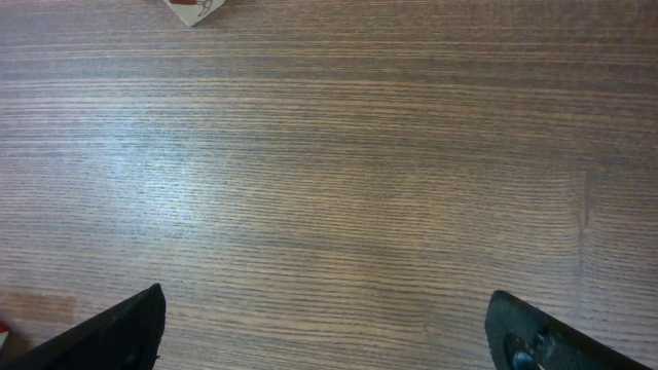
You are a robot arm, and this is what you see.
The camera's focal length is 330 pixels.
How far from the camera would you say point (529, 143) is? 7.2 inches
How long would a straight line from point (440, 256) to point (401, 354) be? 2.2 inches
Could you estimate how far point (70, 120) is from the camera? 8.6 inches
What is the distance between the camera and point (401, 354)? 7.1 inches
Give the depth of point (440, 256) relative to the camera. 7.2 inches
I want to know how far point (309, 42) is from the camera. 8.0 inches
